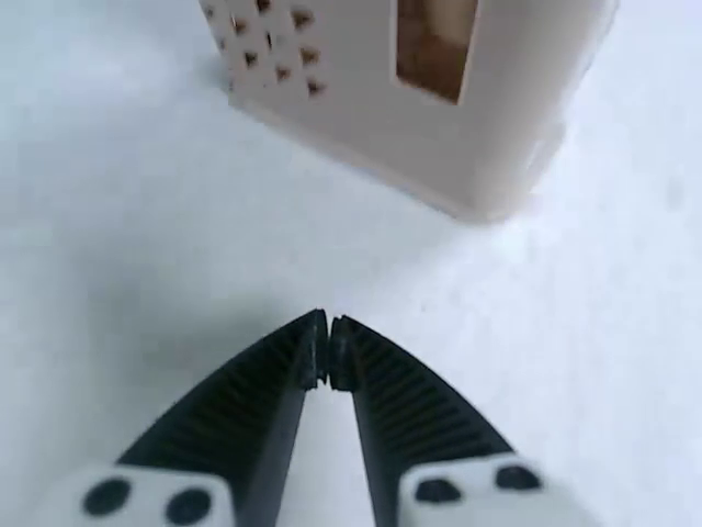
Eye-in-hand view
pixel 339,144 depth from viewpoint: 20.6 cm.
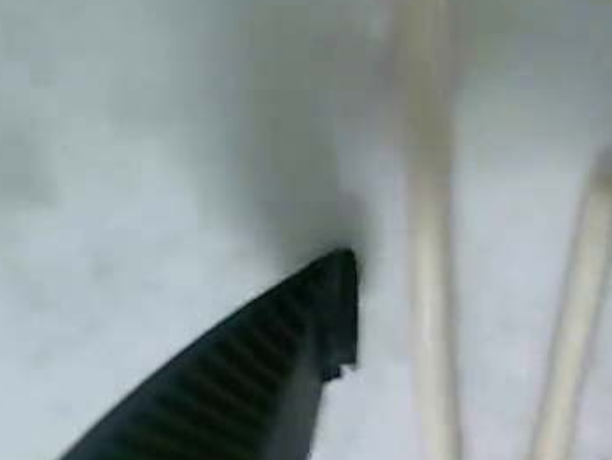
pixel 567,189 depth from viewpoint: 11.5 cm.
